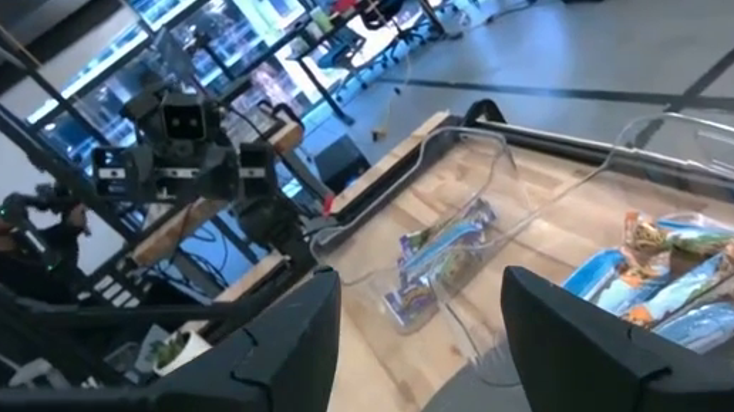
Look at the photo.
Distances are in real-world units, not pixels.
The estimated distance from the spot at (724, 24) to the spot at (527, 90) is 102 cm.
Of the spot at (531, 22) and the spot at (559, 193), the one in front from the camera's view is the spot at (559, 193).
The camera is separated from the spot at (527, 90) by 286 cm.
Comparing the spot at (724, 24) and the spot at (90, 37), the more distant object is the spot at (90, 37).
The spot at (165, 100) appears at a camera distance of 51 cm.
